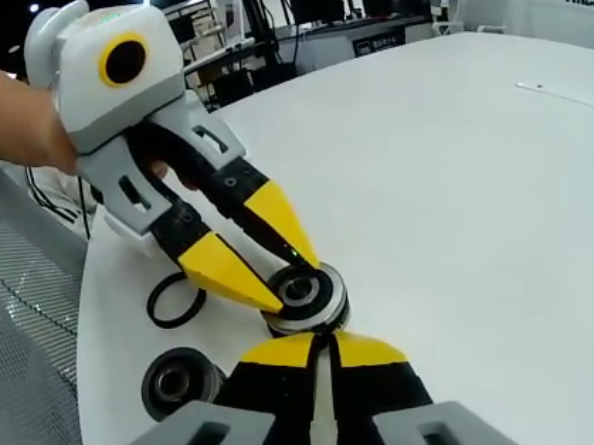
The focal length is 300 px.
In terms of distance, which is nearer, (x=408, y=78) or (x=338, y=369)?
(x=338, y=369)

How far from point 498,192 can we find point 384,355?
0.509 ft

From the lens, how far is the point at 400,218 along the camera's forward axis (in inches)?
7.37

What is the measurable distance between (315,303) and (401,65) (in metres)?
0.549

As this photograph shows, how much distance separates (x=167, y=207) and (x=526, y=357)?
0.585 feet

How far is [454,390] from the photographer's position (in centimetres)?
9.7

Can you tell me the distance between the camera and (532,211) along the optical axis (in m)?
0.150

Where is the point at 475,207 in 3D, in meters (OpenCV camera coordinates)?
(0.116, -0.007, 0.172)

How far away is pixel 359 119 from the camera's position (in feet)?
1.112

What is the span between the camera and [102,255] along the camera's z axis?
0.843ft

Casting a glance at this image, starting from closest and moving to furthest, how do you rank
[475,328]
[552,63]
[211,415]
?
[211,415] < [475,328] < [552,63]

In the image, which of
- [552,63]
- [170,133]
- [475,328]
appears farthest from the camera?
[552,63]

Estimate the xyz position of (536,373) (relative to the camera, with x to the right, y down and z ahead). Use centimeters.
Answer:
(9.8, 6.8, 8.4)

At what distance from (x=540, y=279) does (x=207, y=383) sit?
0.552 feet

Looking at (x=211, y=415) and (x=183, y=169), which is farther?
(x=183, y=169)

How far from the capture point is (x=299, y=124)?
0.380m

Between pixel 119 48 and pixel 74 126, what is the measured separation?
0.037m

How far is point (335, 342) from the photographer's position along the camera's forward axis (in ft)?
0.348

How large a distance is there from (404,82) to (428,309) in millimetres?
404

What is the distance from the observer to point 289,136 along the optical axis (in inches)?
13.81

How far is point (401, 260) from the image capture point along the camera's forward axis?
0.529ft

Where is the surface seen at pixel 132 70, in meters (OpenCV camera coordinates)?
(-0.069, -0.061, 0.099)
